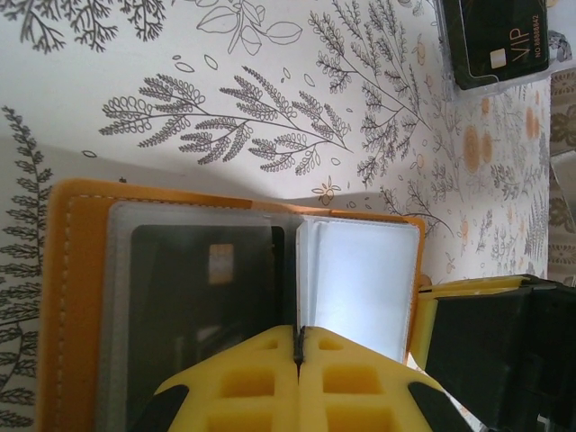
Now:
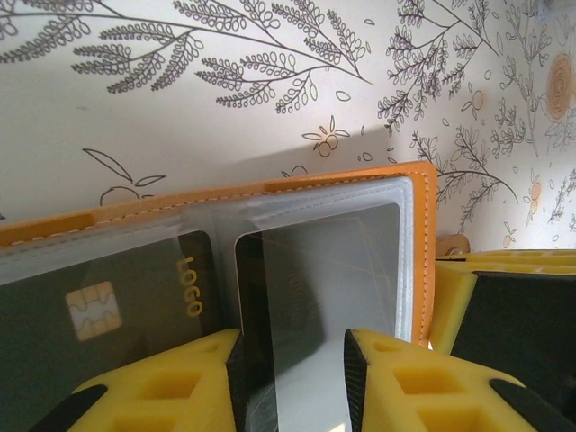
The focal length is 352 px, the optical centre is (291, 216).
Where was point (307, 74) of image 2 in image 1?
[313, 147]
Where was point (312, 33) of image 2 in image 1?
[316, 119]
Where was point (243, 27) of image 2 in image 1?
[275, 117]
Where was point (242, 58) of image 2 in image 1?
[275, 138]
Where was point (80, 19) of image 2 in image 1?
[185, 117]
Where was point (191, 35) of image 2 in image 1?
[246, 124]
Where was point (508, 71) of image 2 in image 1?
[437, 139]
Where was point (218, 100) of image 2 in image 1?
[261, 167]
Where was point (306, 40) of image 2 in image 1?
[312, 124]
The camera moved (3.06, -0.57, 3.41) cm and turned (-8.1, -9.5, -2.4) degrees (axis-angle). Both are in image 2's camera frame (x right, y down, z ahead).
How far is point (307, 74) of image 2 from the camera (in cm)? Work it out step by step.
In image 1: (313, 147)
Lens distortion: small
With the camera's turn undone = (313, 147) rotated by (8.1, 9.5, 2.4) degrees = (379, 93)
Parallax in x = 379 - 307 = 72 px
Pixels from centre = 379 - 291 = 88 px
Depth = (focal length × move right - pixels from centre × move ahead) / parallax = (352 × 3.06 - 88 × 3.41) / 72 = (1077.12 - 300.08) / 72 = 777.04 / 72 = 10.8 cm
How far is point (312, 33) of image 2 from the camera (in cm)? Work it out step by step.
In image 1: (316, 119)
Lens distortion: small
With the camera's turn undone = (316, 119) rotated by (8.1, 9.5, 2.4) degrees = (384, 62)
Parallax in x = 384 - 312 = 72 px
Pixels from centre = 384 - 291 = 93 px
Depth = (focal length × move right - pixels from centre × move ahead) / parallax = (352 × 3.06 - 93 × 3.41) / 72 = (1077.12 - 317.13) / 72 = 759.99 / 72 = 10.6 cm
